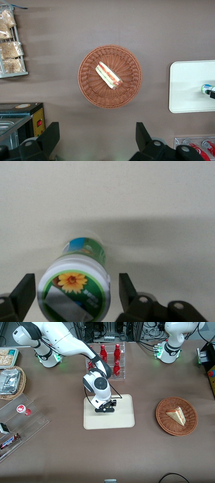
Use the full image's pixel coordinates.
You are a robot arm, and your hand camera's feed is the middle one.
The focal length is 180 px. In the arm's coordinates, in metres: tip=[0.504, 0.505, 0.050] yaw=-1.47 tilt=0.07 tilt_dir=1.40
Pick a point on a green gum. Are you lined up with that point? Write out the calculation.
Green gum: pixel (75, 289)
Spot straight below the gripper: (77, 277)
Gap right in the picture ≈ 0.002 m
Gap up in the picture ≈ 0.005 m (measured in the arm's xy plane; from this camera angle, the point appears below the landing spot)
Picture right, in the arm's axes = (cos(yaw), sin(yaw)) = (cos(-1.47), sin(-1.47)) = (0.101, -0.995)
Picture up, in the arm's axes = (-sin(yaw), cos(yaw)) = (0.995, 0.101)
Move = gap right × picture right + gap up × picture up = 0.002 × (0.101, -0.995) + 0.005 × (0.995, 0.101) = (0.005, -0.001) m
Goal = tip + move = (0.504, 0.505) + (0.005, -0.001) = (0.509, 0.504) m
Length of the move = √(0.005² + (-0.001)²) = 0.005 m
Lined up (within 0.02 m)? 0.005 < 0.02, so yes
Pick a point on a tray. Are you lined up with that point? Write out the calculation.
Tray: pixel (8, 189)
Spot straight below the gripper: (77, 277)
Gap right in the picture ≈ -0.086 m
Gap up in the picture ≈ 0.080 m
Picture right, in the arm's axes = (cos(yaw), sin(yaw)) = (cos(-1.47), sin(-1.47)) = (0.101, -0.995)
Picture up, in the arm's axes = (-sin(yaw), cos(yaw)) = (0.995, 0.101)
Move = gap right × picture right + gap up × picture up = -0.086 × (0.101, -0.995) + 0.080 × (0.995, 0.101) = (0.071, 0.094) m
Goal = tip + move = (0.504, 0.505) + (0.071, 0.094) = (0.575, 0.599) m
Length of the move = √(0.071² + 0.094²) = 0.118 m
Lined up (within 0.02 m)? 0.118 ≥ 0.02, so no
